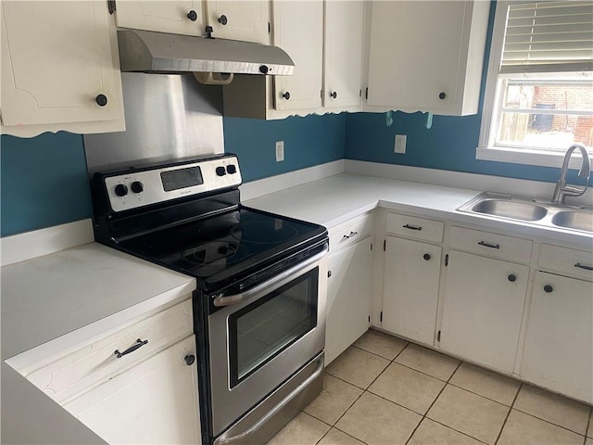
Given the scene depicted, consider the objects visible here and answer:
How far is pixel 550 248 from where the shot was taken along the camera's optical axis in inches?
82.0

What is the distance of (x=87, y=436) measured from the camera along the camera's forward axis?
0.73 m

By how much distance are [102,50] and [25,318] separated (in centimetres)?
83

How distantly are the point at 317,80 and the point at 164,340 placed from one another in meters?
1.48

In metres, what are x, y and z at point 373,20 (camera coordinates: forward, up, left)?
(2.59, 1.16, -0.45)

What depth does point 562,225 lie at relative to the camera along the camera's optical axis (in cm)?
239

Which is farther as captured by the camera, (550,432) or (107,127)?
(550,432)

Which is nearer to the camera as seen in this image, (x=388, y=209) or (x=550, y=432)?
(x=550, y=432)

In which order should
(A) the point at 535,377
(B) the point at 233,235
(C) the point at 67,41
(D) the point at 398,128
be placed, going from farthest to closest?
(D) the point at 398,128 > (A) the point at 535,377 > (B) the point at 233,235 > (C) the point at 67,41

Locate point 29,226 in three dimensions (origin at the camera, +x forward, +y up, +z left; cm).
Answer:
(162, -2, 97)

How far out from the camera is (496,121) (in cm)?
268

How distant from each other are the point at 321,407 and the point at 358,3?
2155 millimetres

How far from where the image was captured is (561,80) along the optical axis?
243 cm

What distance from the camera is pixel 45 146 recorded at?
161cm

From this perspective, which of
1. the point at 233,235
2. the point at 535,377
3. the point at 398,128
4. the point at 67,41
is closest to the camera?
the point at 67,41

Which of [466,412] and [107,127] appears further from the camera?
[466,412]

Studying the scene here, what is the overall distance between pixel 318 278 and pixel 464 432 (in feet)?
3.25

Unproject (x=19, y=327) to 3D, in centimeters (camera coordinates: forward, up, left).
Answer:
(120, -28, 74)

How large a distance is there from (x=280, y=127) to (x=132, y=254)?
51.0 inches

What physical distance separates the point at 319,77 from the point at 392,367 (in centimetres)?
164

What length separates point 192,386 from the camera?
1.58 meters

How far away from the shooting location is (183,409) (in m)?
1.57

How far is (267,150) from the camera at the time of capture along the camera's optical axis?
258 cm
